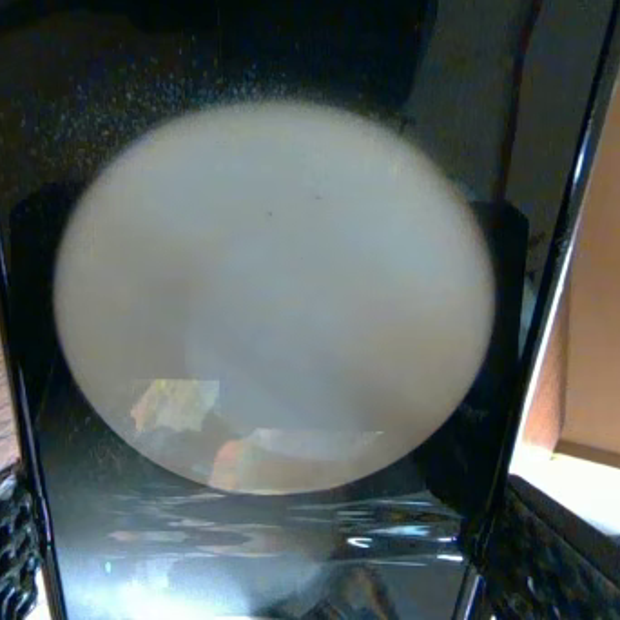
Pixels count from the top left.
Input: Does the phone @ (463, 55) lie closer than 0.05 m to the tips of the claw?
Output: no
